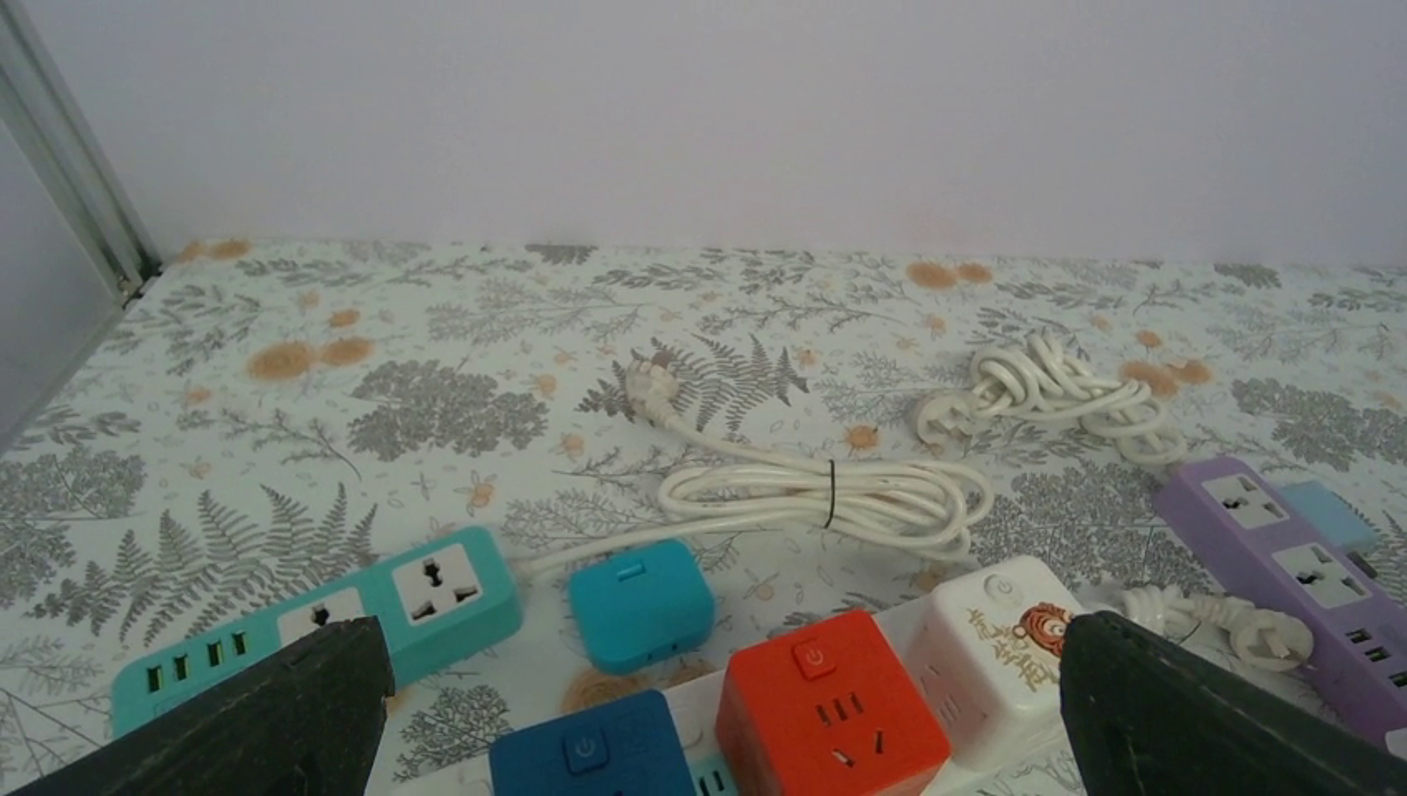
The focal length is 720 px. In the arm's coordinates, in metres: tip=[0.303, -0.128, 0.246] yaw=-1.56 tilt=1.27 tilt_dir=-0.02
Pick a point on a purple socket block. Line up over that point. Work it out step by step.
Purple socket block: pixel (1351, 679)
Spot straight below the gripper: below the image
Error right in the image: about 0.320 m
Error up in the image: about 0.115 m
Image right, in the arm's axes = (cos(yaw), sin(yaw)) = (cos(-1.56), sin(-1.56)) = (0.011, -1.000)
Image up, in the arm's axes = (-sin(yaw), cos(yaw)) = (1.000, 0.011)
Move = error right * image right + error up * image up = 0.320 * (0.011, -1.000) + 0.115 * (1.000, 0.011) = (0.119, -0.319) m
Goal = tip + move = (0.303, -0.128) + (0.119, -0.319) = (0.422, -0.447) m
Length of the move = sqrt(0.119^2 + (-0.319)^2) = 0.340 m
Lined up before moving (within 0.02 m)? 0.340 >= 0.02, so no
